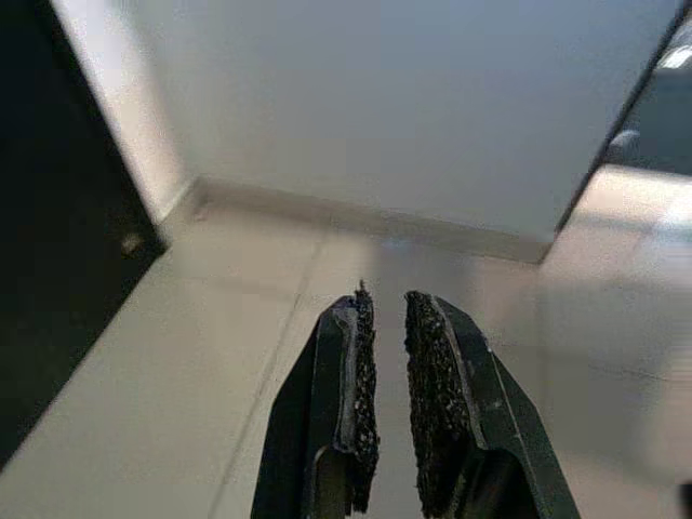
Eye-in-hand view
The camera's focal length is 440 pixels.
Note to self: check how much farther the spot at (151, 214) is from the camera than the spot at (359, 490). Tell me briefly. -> by 892 mm
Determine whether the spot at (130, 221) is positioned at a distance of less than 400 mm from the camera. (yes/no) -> no
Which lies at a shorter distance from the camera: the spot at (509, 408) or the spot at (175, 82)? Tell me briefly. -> The nearer one is the spot at (509, 408).
